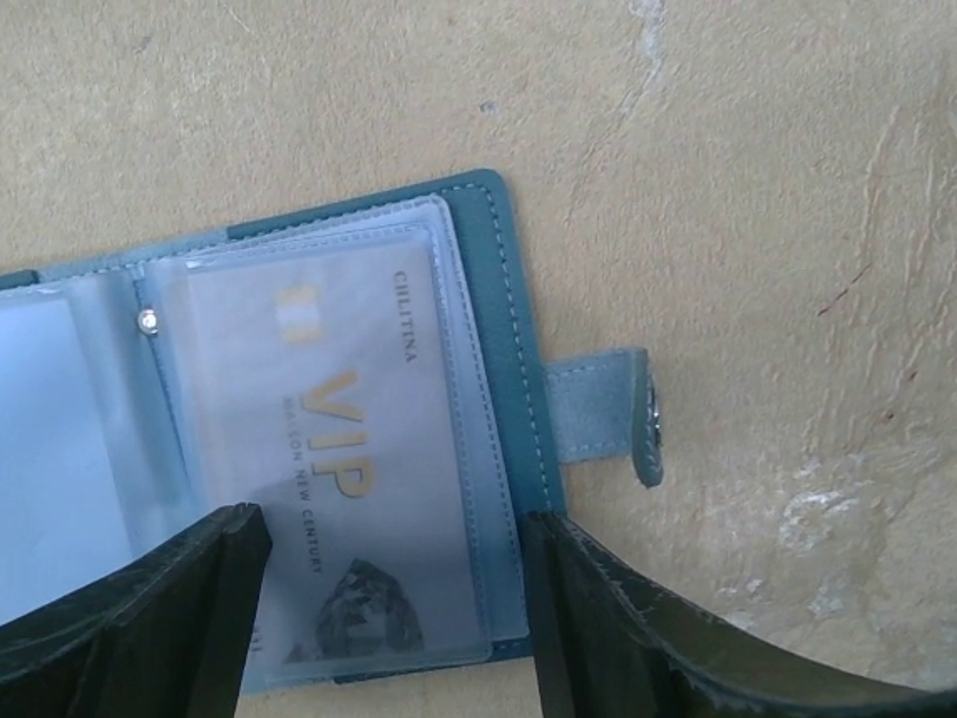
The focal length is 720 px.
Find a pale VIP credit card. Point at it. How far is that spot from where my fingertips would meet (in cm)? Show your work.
Where the fingertips would meet: at (391, 524), depth ~ 14.8 cm
Pale VIP credit card: at (322, 414), depth ~ 14.7 cm
Ahead = object depth - fingertip depth = 14.7 - 14.8 = -0.1 cm
Right of the fingertips ~ -1.4 cm
Down from the fingertips ~ -2.3 cm
Distance = sqrt(ahead**2 + right**2 + down**2) = sqrt((-0.1)**2 + (-1.4)**2 + (-2.3)**2) = 2.7 cm
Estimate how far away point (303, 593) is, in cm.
15.2
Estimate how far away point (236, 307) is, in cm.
14.5
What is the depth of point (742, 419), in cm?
15.1
